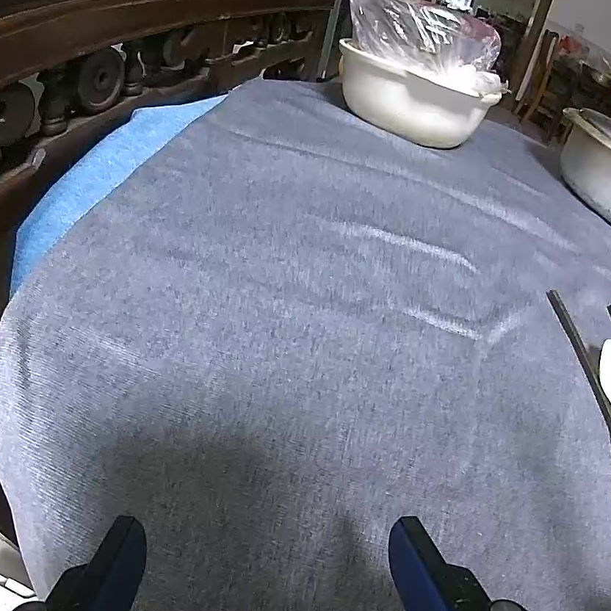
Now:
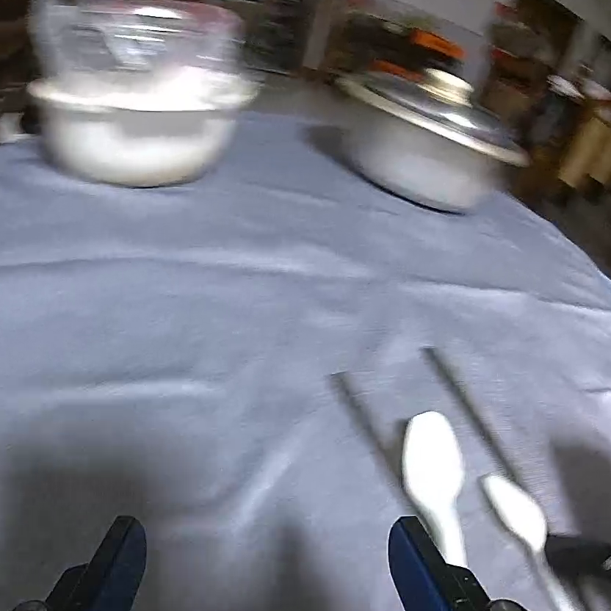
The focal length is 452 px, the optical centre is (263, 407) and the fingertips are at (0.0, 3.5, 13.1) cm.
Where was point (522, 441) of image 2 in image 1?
out of view
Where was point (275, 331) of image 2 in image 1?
[511, 254]
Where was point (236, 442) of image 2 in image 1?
[488, 299]
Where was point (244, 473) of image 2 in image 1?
[492, 316]
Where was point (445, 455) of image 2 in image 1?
out of view
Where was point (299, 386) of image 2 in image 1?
[527, 288]
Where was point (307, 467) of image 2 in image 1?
[531, 331]
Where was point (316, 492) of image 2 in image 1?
[536, 347]
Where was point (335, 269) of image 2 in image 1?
[550, 237]
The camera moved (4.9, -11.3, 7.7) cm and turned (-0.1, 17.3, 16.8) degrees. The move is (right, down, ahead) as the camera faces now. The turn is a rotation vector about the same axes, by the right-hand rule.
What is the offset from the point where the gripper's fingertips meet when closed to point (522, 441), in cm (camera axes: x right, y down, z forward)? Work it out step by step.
In image 1: out of view, so can't triangulate
Depth ≈ 25.1 cm
Right of the camera ≈ 16.3 cm
Down from the camera ≈ 2.1 cm
Offset = (right, down, depth) − fingertips = (16.3, 2.1, 25.1) − (0.0, 3.5, 13.1) = (16.3, -1.4, 12.0) cm
Would the fingertips close on that exact spot? no
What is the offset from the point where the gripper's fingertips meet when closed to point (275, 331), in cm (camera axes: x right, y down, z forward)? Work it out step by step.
In image 1: (511, 254)
Lens distortion: too large to triangulate
Depth ≈ 26.0 cm
Right of the camera = (x − centre x) × depth ÷ focal length = (275 − 263) × 26.0 ÷ 452 = 0.7 cm
Down from the camera = (y − centre y) × depth ÷ focal length = (331 − 407) × 26.0 ÷ 452 = -4.4 cm
Offset = (right, down, depth) − fingertips = (0.7, -4.4, 26.0) − (0.0, 3.5, 13.1) = (0.7, -7.9, 12.9) cm
Would the fingertips close on that exact spot? no
